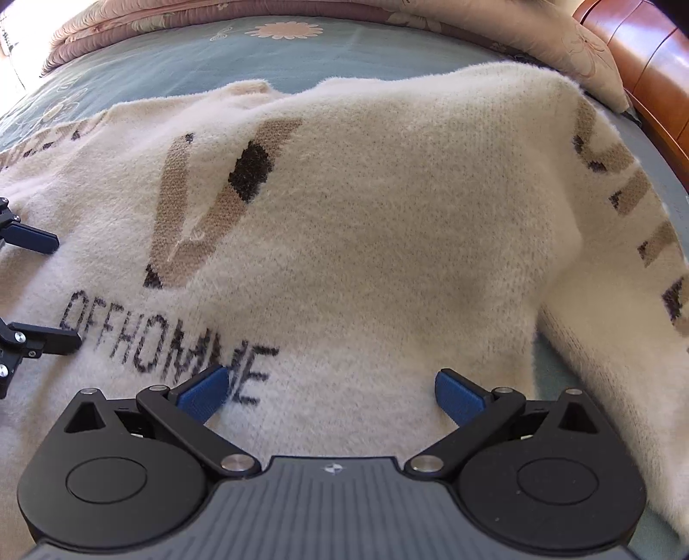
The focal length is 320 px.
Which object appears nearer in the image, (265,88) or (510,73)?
(510,73)

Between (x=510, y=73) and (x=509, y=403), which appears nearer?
(x=509, y=403)

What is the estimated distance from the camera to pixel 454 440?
0.066m

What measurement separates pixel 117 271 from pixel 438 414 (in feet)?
0.658

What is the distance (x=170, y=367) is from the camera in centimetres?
14.2

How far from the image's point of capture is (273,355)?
0.482 feet

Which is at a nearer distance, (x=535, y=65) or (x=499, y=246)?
(x=499, y=246)

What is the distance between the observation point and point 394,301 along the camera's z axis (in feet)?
0.508

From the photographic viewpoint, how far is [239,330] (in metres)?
0.151

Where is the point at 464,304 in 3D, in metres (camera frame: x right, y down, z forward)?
(0.063, 0.004, 0.151)

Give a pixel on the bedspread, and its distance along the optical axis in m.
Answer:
(258, 56), 0.364 m

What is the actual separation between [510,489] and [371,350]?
0.346 feet

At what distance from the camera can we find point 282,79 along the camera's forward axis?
31.5 centimetres

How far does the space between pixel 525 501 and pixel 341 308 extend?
0.121 m

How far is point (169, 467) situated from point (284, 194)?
14.7 centimetres

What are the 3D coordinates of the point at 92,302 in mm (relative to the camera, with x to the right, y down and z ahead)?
(-153, 3, 158)

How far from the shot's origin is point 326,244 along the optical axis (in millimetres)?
161

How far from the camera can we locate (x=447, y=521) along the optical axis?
1.64 inches
